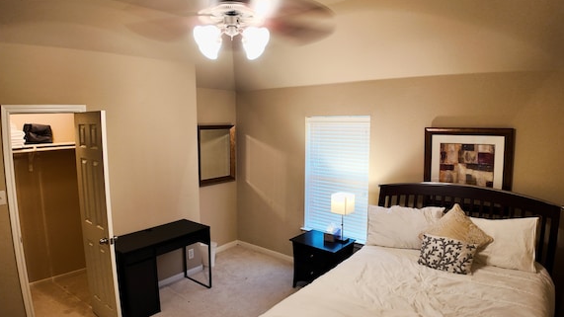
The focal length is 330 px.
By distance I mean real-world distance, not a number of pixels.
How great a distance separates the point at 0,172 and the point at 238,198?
118 inches

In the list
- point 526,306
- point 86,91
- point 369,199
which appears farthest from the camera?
point 369,199

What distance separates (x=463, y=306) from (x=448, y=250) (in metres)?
0.56

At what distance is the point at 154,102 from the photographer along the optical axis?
3.77m

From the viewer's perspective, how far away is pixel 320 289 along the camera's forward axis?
2446 millimetres

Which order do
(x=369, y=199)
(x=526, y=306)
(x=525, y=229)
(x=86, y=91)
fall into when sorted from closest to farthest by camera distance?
(x=526, y=306) → (x=525, y=229) → (x=86, y=91) → (x=369, y=199)

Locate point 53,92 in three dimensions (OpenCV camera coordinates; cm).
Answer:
(-211, -61, 300)

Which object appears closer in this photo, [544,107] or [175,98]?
[544,107]

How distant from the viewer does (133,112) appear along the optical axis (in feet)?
11.8

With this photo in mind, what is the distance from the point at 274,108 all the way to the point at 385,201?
1952 millimetres

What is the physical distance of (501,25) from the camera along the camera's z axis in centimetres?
260

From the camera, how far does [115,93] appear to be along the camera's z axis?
135 inches

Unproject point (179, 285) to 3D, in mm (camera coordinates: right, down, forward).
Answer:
(-1235, 1528, 3968)

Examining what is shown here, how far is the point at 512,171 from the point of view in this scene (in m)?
3.03

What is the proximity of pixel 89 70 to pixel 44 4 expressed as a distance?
2.58ft

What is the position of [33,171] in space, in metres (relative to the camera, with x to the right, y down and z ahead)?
(-2.95, 0.15, 3.86)

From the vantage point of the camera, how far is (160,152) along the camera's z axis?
12.8 ft

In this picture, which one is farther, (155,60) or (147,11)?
(155,60)

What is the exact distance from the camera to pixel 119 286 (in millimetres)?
3225

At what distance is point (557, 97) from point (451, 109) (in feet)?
2.57

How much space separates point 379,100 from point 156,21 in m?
2.42

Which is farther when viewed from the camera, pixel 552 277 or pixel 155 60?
pixel 155 60

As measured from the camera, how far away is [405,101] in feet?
11.5
